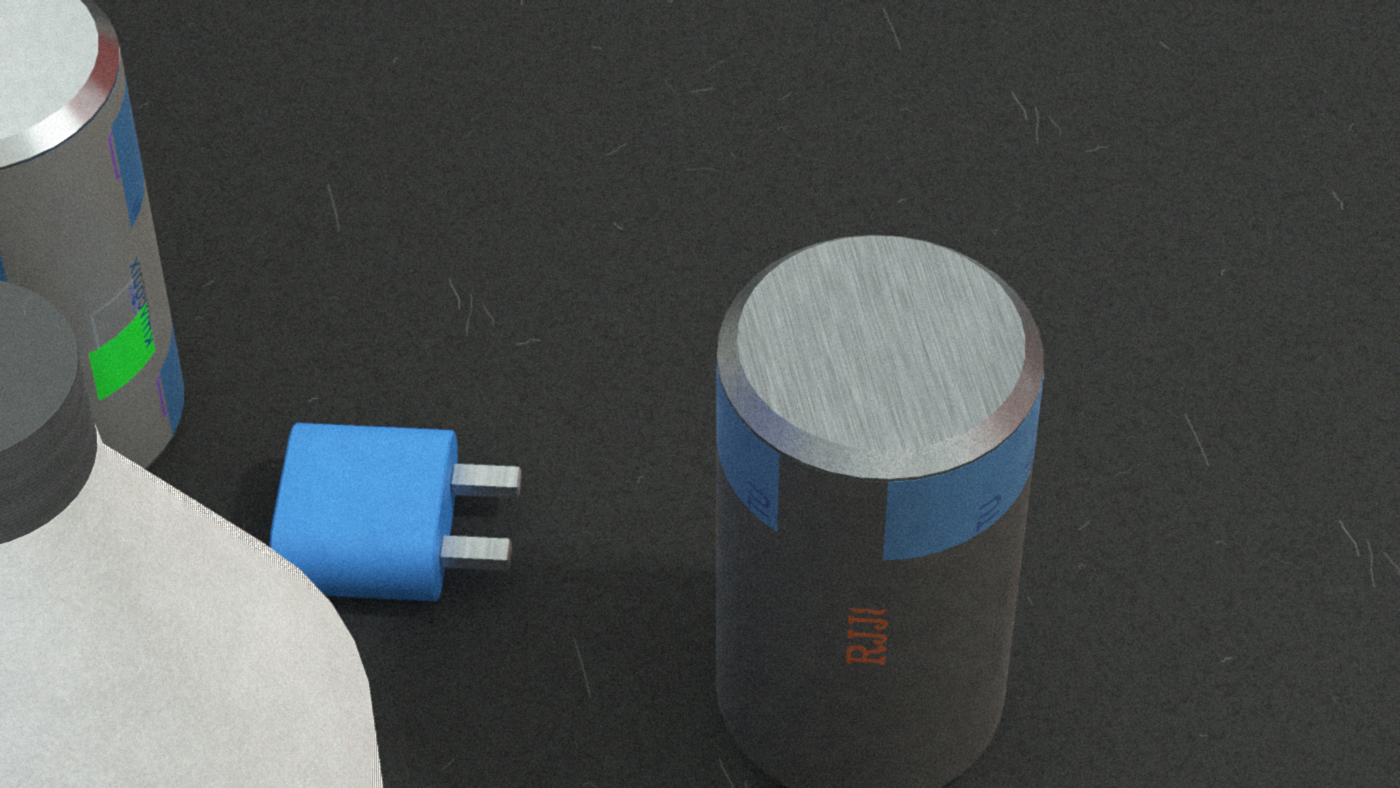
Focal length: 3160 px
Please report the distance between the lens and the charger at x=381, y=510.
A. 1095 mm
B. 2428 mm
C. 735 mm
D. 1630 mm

C

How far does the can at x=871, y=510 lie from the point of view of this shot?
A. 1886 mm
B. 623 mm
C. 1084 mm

B

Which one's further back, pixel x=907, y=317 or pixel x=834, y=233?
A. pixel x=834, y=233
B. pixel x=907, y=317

A

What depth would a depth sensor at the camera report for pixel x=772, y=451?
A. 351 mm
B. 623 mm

B

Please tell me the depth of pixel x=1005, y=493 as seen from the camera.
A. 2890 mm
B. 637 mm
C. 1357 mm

B

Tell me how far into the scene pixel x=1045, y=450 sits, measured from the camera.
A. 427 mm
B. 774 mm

B

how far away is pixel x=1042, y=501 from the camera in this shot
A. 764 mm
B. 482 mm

A

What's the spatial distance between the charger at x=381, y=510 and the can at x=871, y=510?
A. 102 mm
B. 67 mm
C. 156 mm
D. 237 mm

C

